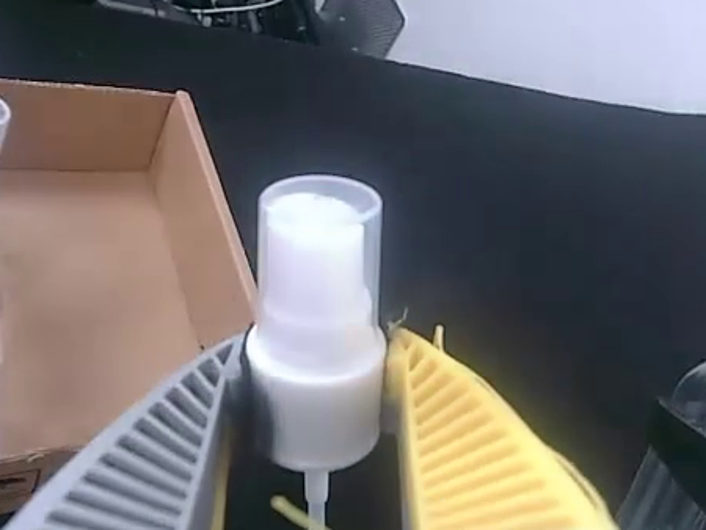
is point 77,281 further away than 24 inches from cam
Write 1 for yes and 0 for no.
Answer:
0
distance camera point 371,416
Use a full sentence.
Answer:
Point 371,416 has a depth from the camera of 4.6 inches.
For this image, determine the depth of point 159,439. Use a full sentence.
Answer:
Seen from the camera, point 159,439 lies at a depth of 3.9 inches.
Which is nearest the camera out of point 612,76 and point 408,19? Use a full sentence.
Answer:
Of point 612,76 and point 408,19, the camera is closer to point 612,76.
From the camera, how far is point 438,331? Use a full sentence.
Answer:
In camera coordinates, point 438,331 has a depth of 14.6 inches.
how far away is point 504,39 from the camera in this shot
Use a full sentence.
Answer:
From the lens, point 504,39 is about 38.5 inches away.
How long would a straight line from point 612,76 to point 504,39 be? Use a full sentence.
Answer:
The distance separating point 612,76 and point 504,39 is roughly 7.8 inches.
